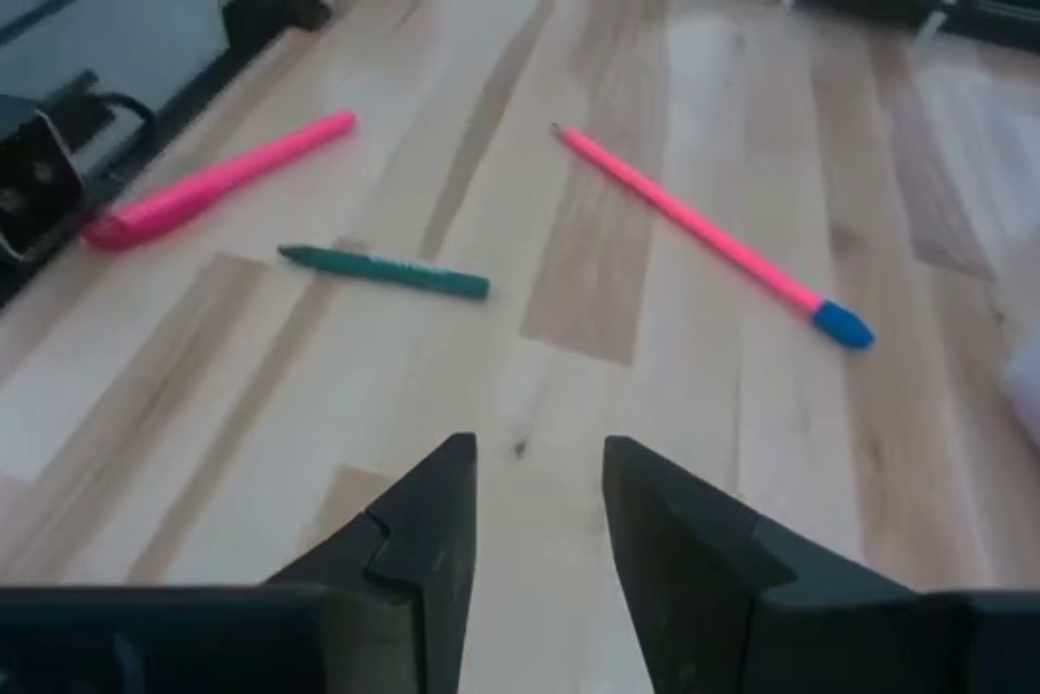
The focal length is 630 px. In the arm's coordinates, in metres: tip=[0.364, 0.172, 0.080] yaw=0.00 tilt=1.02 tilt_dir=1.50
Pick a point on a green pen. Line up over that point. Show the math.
Green pen: pixel (368, 266)
Spot straight below the gripper: (476, 613)
Gap right in the image ~ -0.047 m
Gap up in the image ~ 0.134 m
Image right, in the arm's axes = (cos(yaw), sin(yaw)) = (cos(0.00), sin(0.00)) = (1.000, 0.000)
Image up, in the arm's axes = (-sin(yaw), cos(yaw)) = (0.000, 1.000)
Move = gap right * image right + gap up * image up = -0.047 * (1.000, 0.000) + 0.134 * (0.000, 1.000) = (-0.047, 0.134) m
Target = tip + move = (0.364, 0.172) + (-0.047, 0.134) = (0.317, 0.306) m
Distance to move = sqrt((-0.047)**2 + 0.134**2) = 0.142 m
Lined up before the move (within 0.02 m)? 0.142 >= 0.02, so no
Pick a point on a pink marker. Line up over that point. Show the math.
Pink marker: pixel (149, 218)
Spot straight below the gripper: (476, 613)
Gap right in the image ~ -0.139 m
Gap up in the image ~ 0.147 m
Image right, in the arm's axes = (cos(yaw), sin(yaw)) = (cos(0.00), sin(0.00)) = (1.000, 0.000)
Image up, in the arm's axes = (-sin(yaw), cos(yaw)) = (0.000, 1.000)
Move = gap right * image right + gap up * image up = -0.139 * (1.000, 0.000) + 0.147 * (0.000, 1.000) = (-0.139, 0.147) m
Target = tip + move = (0.364, 0.172) + (-0.139, 0.147) = (0.225, 0.319) m
Distance to move = sqrt((-0.139)**2 + 0.147**2) = 0.202 m
Lined up before the move (within 0.02 m)? 0.202 >= 0.02, so no
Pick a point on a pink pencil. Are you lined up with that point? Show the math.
Pink pencil: pixel (834, 319)
Spot straight below the gripper: (476, 613)
Gap right in the image ~ 0.152 m
Gap up in the image ~ 0.124 m
Image right, in the arm's axes = (cos(yaw), sin(yaw)) = (cos(0.00), sin(0.00)) = (1.000, 0.000)
Image up, in the arm's axes = (-sin(yaw), cos(yaw)) = (0.000, 1.000)
Move = gap right * image right + gap up * image up = 0.152 * (1.000, 0.000) + 0.124 * (0.000, 1.000) = (0.152, 0.124) m
Target = tip + move = (0.364, 0.172) + (0.152, 0.124) = (0.516, 0.296) m
Distance to move = sqrt(0.152**2 + 0.124**2) = 0.196 m
Lined up (within 0.02 m)? 0.196 >= 0.02, so no
